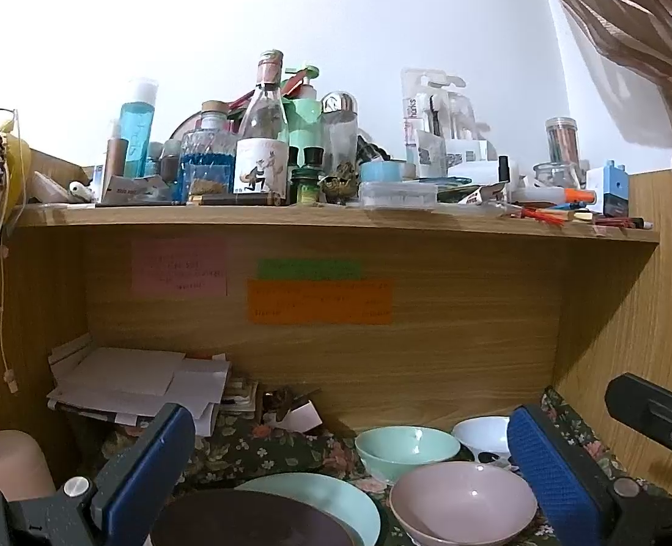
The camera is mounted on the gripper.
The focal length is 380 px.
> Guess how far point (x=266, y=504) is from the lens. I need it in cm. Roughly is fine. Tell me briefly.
Somewhere near 37 cm.
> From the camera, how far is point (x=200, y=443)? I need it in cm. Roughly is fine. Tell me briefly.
38 cm, roughly.
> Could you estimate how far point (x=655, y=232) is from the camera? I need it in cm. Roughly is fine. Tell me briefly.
Roughly 35 cm.
